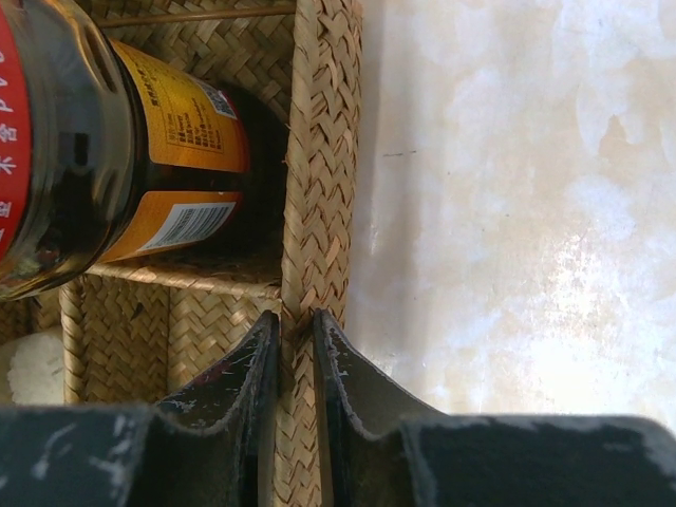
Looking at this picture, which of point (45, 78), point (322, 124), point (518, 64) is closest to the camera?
point (45, 78)

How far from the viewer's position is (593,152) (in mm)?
164

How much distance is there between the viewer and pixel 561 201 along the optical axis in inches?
6.61

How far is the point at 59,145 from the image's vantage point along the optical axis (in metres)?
0.076

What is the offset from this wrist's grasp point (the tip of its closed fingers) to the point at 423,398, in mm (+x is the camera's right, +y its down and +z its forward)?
(48, 38, 40)

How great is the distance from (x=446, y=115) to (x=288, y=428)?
123 millimetres

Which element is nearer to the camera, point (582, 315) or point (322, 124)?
point (322, 124)

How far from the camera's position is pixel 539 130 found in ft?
0.548

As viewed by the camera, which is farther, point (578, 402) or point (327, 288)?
point (578, 402)

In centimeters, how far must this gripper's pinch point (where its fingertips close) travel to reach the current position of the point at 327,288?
1.4

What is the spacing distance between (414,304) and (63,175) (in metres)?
0.137

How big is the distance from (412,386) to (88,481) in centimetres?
17.1

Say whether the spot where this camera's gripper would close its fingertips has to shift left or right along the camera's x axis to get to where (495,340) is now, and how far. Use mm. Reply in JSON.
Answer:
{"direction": "right", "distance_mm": 74}

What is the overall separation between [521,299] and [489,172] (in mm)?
49

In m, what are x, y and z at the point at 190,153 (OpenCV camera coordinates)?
(-0.039, -0.026, 0.119)

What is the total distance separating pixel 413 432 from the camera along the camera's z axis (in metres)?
0.034

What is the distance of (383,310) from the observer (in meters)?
0.188

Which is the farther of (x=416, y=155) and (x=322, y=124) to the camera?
(x=416, y=155)

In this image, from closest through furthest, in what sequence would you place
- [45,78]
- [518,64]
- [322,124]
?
[45,78]
[322,124]
[518,64]

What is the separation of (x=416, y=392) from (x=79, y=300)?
5.20 inches

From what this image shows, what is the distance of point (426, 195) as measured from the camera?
179mm

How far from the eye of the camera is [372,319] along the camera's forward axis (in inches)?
7.46

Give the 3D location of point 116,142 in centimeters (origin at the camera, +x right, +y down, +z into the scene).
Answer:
(-4.5, -2.3, 9.0)

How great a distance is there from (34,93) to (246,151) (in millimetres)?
82

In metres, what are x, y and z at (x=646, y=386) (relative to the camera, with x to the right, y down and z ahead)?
(0.110, 0.047, 0.168)

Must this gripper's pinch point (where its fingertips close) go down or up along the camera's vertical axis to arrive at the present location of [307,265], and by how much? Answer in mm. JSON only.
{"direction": "up", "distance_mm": 18}

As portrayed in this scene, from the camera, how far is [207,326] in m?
0.192
